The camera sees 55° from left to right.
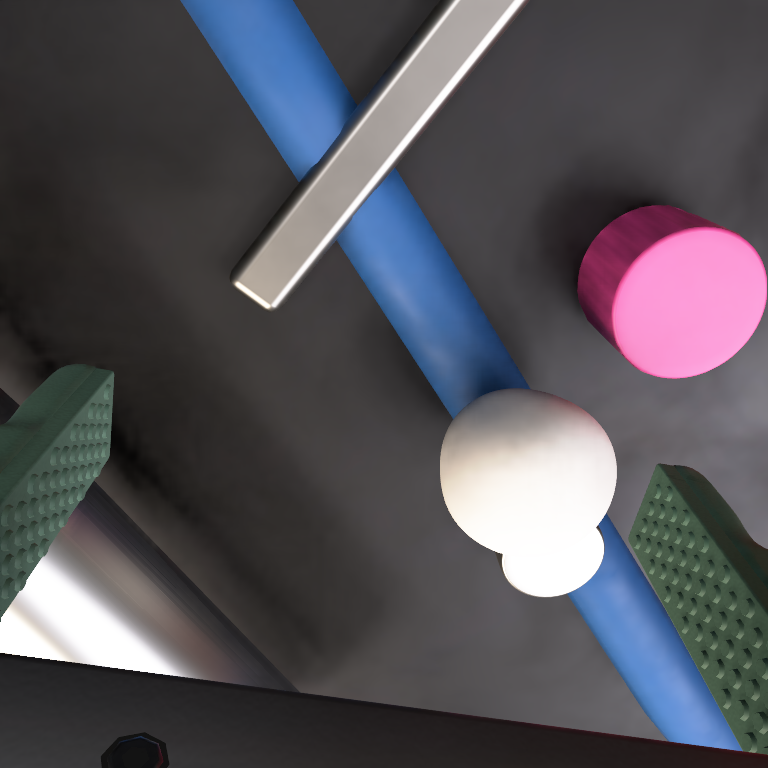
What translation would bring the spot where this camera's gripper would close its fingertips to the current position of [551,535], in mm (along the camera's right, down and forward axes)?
(44, 24, 42)

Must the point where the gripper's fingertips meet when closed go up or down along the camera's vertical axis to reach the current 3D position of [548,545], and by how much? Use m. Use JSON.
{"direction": "down", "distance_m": 0.028}

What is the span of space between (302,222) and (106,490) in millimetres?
114

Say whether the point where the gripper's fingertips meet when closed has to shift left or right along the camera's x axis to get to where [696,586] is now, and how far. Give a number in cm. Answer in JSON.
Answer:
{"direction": "right", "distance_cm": 5.5}

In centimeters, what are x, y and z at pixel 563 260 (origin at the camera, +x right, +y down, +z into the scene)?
(5.5, -3.8, 22.5)

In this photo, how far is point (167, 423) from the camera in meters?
0.237

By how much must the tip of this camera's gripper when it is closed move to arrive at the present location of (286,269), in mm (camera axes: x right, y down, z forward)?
(-28, -48, 58)

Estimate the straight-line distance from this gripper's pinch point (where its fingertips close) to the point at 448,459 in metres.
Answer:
0.058

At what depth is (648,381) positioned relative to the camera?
0.804 ft

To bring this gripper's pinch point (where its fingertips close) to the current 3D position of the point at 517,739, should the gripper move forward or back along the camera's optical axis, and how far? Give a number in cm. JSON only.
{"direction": "back", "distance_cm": 8.9}

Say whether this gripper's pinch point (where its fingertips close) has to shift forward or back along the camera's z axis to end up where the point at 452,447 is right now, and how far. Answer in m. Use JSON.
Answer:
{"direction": "forward", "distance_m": 0.055}

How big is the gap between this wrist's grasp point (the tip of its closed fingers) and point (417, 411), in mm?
92

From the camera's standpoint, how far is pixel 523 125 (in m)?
0.208

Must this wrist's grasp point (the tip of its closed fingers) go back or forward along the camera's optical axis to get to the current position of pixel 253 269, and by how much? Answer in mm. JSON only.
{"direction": "forward", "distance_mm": 57}

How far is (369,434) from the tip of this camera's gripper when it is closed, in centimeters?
9.3

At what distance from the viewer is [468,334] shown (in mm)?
224

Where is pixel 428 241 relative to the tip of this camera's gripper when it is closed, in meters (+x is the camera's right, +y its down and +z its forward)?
(0.013, -0.057, 0.063)

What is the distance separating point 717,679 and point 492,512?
0.262ft

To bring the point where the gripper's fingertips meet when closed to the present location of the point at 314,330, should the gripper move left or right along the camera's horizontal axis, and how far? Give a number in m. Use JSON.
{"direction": "left", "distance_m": 0.022}

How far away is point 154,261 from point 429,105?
0.296ft
